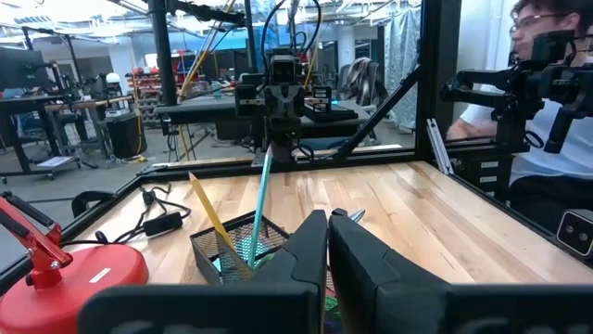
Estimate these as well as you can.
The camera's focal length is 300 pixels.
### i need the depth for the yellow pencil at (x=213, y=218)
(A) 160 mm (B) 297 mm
(B) 297 mm

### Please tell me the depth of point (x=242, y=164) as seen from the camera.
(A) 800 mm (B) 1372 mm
(A) 800 mm

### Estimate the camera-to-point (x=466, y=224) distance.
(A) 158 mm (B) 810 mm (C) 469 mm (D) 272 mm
(C) 469 mm

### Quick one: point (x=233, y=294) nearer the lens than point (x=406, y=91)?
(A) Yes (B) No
(A) Yes

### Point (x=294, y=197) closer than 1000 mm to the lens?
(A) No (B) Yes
(B) Yes

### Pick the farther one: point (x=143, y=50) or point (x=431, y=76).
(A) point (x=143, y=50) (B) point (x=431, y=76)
(A) point (x=143, y=50)

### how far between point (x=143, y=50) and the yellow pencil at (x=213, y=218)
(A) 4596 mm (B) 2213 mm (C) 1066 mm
(A) 4596 mm

